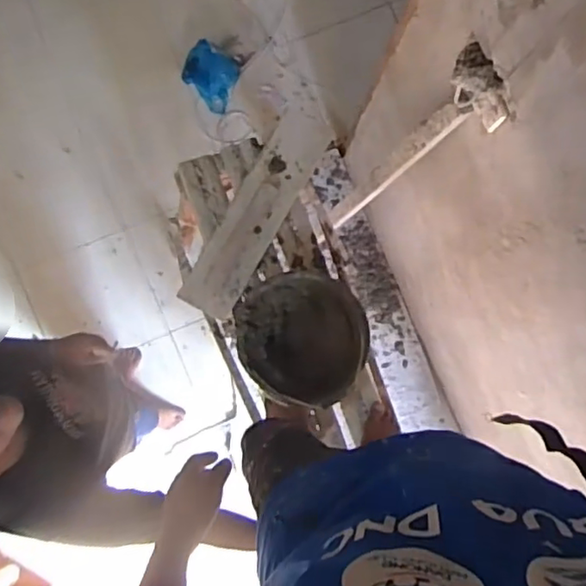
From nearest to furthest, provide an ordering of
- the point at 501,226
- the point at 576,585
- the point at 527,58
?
the point at 576,585 < the point at 527,58 < the point at 501,226

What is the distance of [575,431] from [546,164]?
0.62 m

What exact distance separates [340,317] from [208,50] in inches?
57.26

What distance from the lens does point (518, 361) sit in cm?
147.7

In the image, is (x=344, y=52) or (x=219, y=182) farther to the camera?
(x=344, y=52)

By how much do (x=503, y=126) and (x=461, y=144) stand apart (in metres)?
0.24

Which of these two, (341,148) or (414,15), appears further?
(341,148)

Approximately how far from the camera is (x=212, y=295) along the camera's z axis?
133.7 centimetres

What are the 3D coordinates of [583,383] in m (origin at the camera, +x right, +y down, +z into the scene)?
(0.588, 0.184, 1.224)

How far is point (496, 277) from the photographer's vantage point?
4.766ft

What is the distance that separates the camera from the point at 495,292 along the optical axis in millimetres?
1480

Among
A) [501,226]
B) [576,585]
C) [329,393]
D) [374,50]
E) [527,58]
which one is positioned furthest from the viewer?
[374,50]

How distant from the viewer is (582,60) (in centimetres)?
87.0

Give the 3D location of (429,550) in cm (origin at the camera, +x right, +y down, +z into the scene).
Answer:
(7.5, 14.2, 33.5)

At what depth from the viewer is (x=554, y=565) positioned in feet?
0.99

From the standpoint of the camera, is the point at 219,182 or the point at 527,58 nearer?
the point at 527,58

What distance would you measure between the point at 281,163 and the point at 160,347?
1.12 meters

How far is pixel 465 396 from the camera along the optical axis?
6.557 ft

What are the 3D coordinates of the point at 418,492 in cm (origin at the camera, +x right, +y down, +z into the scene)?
(8.5, 13.6, 41.3)

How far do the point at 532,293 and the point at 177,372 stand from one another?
1.35m

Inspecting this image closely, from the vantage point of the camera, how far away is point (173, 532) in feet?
2.02

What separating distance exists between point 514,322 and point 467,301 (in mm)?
274

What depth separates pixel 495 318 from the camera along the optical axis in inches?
60.71
